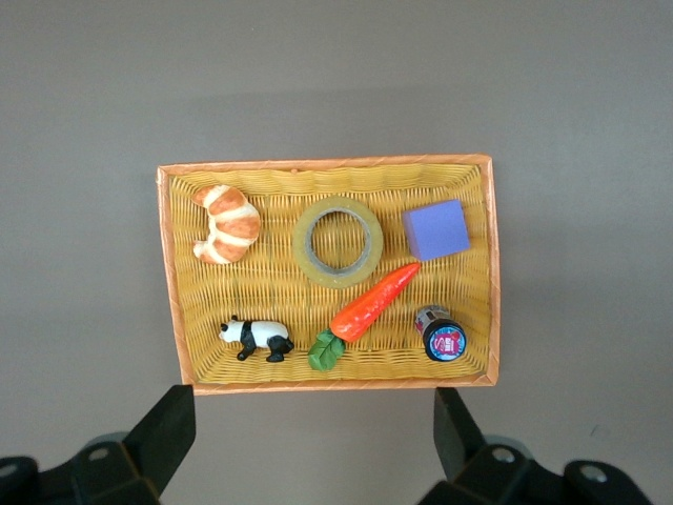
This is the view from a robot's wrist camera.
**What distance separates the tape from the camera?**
The depth of the tape is 21.5 inches.

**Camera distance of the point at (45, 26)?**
Seen from the camera, the point at (45, 26) lies at a depth of 20.3 inches.

